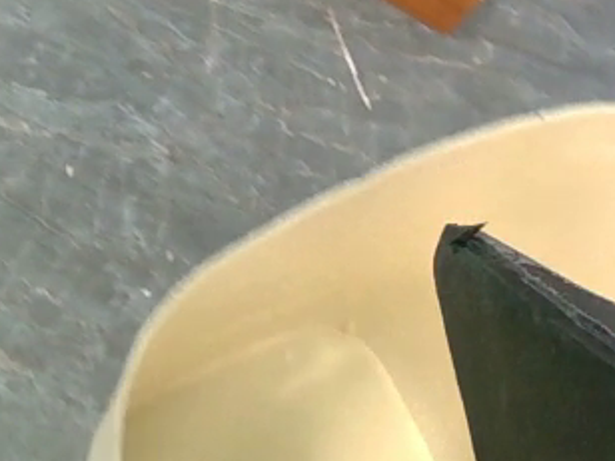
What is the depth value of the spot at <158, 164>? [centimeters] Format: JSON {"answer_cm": 48.2}
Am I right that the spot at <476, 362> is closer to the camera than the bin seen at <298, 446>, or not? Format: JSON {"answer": true}
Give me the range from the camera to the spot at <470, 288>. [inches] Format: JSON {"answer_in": 5.4}
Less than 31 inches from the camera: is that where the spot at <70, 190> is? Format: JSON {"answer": true}
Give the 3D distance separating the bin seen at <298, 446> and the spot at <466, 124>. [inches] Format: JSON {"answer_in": 9.0}
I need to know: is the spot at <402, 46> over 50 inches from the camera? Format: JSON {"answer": false}
